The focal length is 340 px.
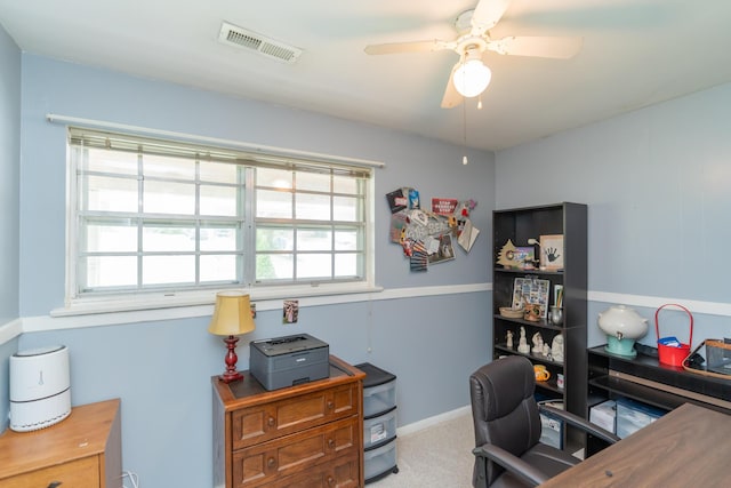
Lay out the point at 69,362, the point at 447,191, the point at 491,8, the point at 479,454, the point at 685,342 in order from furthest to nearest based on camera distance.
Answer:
the point at 447,191
the point at 685,342
the point at 69,362
the point at 479,454
the point at 491,8

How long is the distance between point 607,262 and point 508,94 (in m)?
1.50

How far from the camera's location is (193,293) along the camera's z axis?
2.13m

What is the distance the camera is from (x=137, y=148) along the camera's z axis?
1982 millimetres

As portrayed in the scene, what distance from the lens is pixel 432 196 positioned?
9.87ft

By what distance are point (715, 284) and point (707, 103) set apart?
1.12 metres

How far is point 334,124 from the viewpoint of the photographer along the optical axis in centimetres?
254

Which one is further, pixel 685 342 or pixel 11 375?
pixel 685 342

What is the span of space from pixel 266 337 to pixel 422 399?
59.1 inches

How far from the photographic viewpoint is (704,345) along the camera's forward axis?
6.64 feet

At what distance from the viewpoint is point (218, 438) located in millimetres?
1875

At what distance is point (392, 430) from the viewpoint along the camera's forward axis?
7.68 feet

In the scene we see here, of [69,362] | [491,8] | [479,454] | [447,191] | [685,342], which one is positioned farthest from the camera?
[447,191]

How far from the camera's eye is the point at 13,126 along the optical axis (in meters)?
1.60

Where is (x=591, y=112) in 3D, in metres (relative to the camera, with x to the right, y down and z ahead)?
(1.64, -0.96, 2.49)

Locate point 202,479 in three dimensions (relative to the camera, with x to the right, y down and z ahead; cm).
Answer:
(-98, 141, 206)

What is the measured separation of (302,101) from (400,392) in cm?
234

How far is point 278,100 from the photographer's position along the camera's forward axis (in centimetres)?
225

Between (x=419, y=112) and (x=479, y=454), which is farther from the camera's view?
(x=419, y=112)

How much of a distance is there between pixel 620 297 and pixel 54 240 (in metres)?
3.58

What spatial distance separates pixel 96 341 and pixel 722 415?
3.02m

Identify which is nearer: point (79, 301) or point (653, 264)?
point (79, 301)

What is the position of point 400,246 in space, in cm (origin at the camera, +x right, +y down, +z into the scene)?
(29, 2, 283)
